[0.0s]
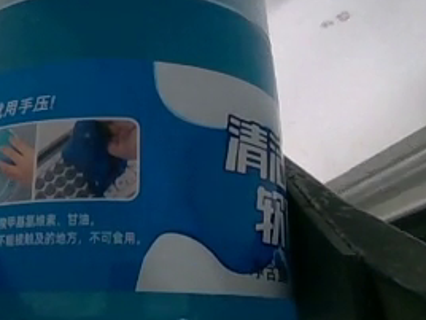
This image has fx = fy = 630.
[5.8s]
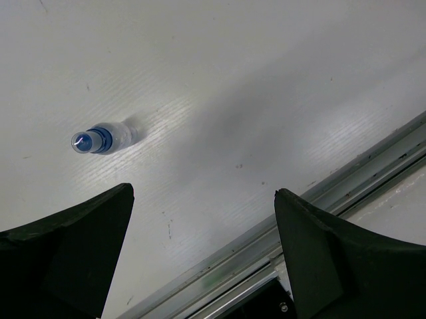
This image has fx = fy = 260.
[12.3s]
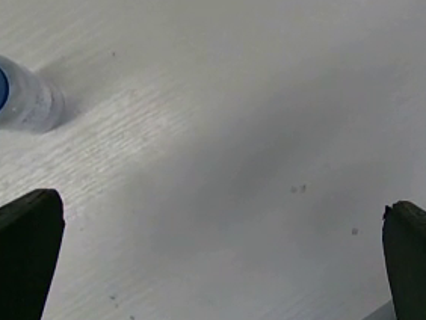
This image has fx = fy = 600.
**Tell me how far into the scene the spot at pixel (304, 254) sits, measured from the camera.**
Looks like 33.2 cm.

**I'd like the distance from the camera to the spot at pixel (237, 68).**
32.8 cm, roughly.

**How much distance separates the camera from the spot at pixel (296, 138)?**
I'd estimate 33.0 cm.

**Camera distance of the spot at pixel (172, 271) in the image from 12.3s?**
That's 32.7 cm.

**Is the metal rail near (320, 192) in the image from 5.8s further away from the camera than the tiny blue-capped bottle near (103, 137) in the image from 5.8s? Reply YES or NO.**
YES.

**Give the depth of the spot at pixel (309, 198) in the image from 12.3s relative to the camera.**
That's 33.1 cm.

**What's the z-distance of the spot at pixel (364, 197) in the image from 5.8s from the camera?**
Roughly 37.0 cm.

